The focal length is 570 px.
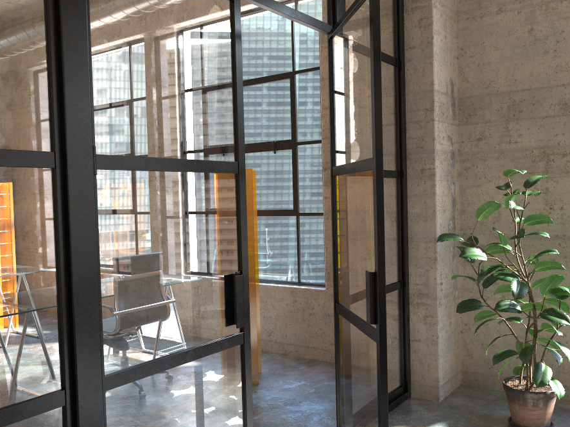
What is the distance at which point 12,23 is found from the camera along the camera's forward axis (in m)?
1.70

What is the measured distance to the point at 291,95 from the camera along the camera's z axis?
5.05m

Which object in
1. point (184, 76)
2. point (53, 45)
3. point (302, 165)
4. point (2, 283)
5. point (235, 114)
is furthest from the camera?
point (302, 165)

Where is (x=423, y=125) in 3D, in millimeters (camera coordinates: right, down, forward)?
(930, -593, 3821)

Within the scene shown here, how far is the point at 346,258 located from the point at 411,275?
114cm

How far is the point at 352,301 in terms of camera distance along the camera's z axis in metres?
2.86

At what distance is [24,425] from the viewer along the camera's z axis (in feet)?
5.63

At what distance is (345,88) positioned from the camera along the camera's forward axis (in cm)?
287

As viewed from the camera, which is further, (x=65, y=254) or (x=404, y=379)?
(x=404, y=379)

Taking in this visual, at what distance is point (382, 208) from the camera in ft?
7.87

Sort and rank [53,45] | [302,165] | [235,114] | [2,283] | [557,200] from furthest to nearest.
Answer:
[302,165]
[557,200]
[235,114]
[53,45]
[2,283]

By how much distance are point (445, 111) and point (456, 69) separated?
1.32ft

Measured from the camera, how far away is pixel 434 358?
3.83 m

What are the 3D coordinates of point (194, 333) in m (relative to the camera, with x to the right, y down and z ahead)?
(-0.37, 0.48, 2.29)

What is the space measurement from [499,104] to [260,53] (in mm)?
2273

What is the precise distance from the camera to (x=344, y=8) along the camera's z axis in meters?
3.22

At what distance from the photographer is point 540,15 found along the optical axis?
3.77m

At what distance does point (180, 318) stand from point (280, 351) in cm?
306

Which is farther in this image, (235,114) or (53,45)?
(235,114)

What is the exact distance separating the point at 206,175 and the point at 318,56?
286cm

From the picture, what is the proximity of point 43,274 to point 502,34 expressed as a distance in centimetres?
342

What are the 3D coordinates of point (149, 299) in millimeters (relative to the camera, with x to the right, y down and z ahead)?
(-502, 317, 2109)

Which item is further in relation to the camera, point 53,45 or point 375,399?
point 375,399
